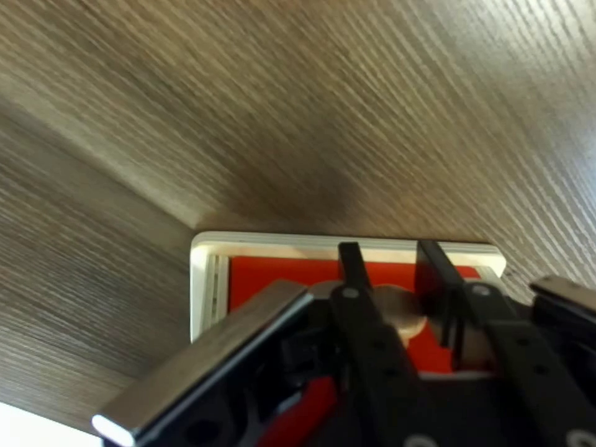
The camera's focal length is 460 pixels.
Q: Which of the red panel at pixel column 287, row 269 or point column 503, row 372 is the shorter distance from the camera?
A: Point column 503, row 372, I think.
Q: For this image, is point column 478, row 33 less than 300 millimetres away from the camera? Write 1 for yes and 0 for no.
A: 1
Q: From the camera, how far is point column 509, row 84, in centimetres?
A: About 17.8 centimetres from the camera.
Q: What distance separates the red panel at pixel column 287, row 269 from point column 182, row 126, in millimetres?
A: Close to 75 millimetres.
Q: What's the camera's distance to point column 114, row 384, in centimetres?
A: It's 27.0 centimetres away.
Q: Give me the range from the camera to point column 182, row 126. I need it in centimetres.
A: I'd say 18.1 centimetres.
